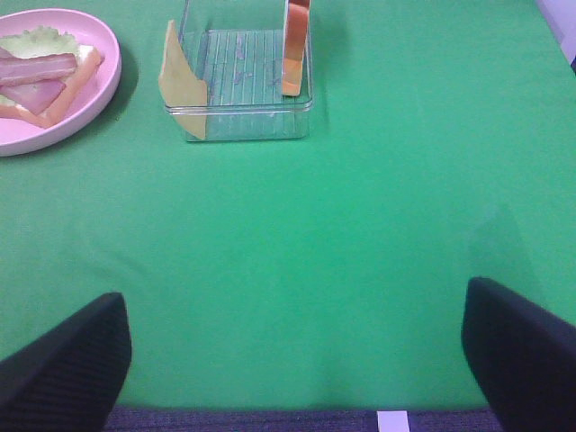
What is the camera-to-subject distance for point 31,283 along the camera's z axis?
0.361 m

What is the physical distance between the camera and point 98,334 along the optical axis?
0.103 meters

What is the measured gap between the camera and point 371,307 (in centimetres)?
34.0

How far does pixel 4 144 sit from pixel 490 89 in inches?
18.41

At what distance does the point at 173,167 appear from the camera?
42.2 cm

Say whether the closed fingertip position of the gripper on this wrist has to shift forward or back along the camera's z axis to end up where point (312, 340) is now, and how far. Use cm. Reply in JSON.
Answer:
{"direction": "forward", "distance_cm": 20.8}

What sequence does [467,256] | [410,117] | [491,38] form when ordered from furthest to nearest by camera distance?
[491,38], [410,117], [467,256]

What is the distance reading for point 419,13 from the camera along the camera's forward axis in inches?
21.23

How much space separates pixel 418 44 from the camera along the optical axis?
509mm

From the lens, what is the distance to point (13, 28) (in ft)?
1.693

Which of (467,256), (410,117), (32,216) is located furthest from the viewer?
(410,117)

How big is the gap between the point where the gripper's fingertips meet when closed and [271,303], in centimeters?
23.0

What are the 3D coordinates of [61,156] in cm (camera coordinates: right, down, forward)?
(-21.7, -4.1, 43.5)

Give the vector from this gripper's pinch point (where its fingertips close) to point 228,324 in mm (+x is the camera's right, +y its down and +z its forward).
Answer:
(-45, 62, 217)

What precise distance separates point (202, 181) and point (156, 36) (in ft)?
0.740

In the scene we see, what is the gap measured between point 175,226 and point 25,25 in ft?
1.077

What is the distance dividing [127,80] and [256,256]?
0.261 metres

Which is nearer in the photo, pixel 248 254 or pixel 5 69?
pixel 248 254

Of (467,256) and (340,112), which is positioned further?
(340,112)

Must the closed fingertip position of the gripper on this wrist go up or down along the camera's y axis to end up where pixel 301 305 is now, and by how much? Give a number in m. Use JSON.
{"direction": "down", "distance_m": 0.050}

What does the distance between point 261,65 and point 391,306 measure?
0.977ft

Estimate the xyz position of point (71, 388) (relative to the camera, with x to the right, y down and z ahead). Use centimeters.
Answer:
(-4.4, 3.8, 9.2)

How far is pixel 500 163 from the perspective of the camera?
1.352 feet

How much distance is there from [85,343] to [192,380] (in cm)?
24.0

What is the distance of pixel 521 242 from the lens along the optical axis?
366 mm

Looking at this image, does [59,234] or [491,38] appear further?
[491,38]

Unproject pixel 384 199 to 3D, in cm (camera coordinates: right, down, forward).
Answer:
(8.5, 0.0, 39.4)
